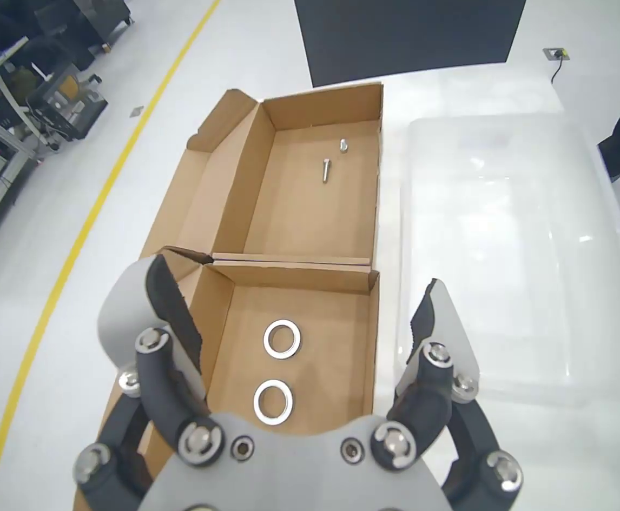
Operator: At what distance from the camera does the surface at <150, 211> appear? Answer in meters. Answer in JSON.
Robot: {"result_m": 1.531}
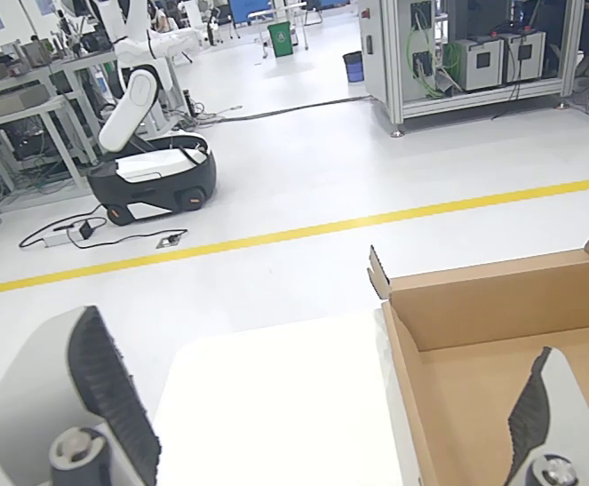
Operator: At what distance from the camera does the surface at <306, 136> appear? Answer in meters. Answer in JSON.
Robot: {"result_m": 3.363}
